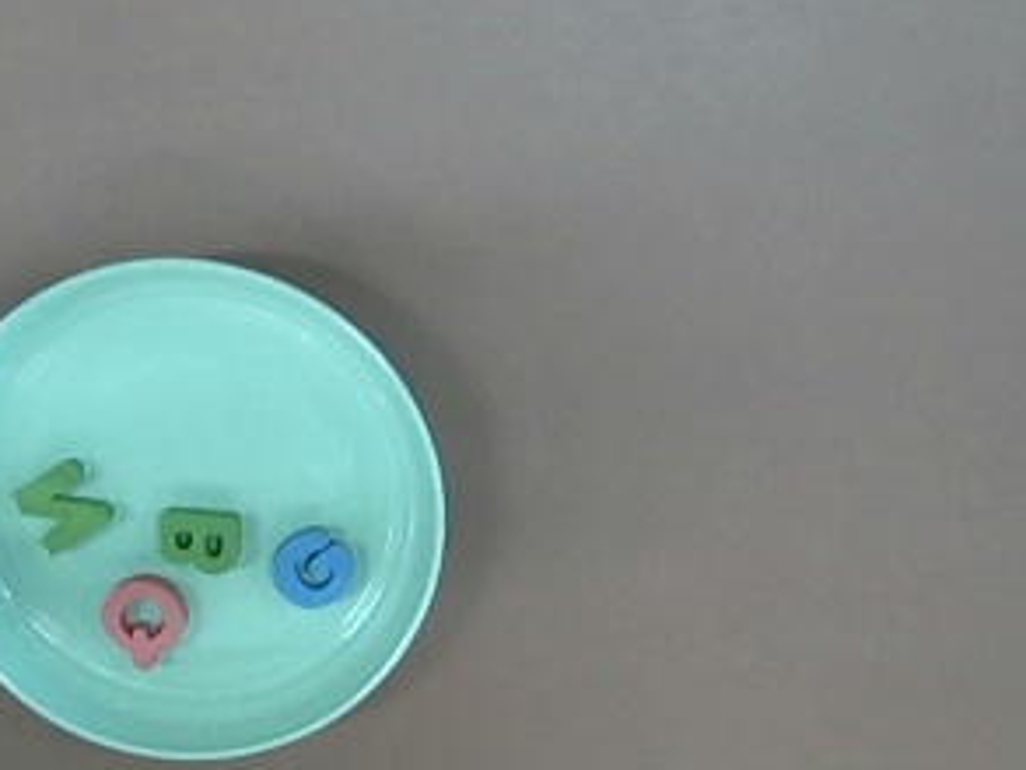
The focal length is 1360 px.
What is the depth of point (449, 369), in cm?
52.7
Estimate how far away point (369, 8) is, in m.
0.494
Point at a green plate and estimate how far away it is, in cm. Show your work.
Pixel: (155, 386)
Edge pixels: (182, 260), (182, 757)
Size in the image = 757 - 260 = 497 px
Real size ~ 19.7 cm
Distance = focal length * real size / size in the image = 1360 * 19.7 / 497 = 53.9 cm
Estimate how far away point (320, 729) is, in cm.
56.2
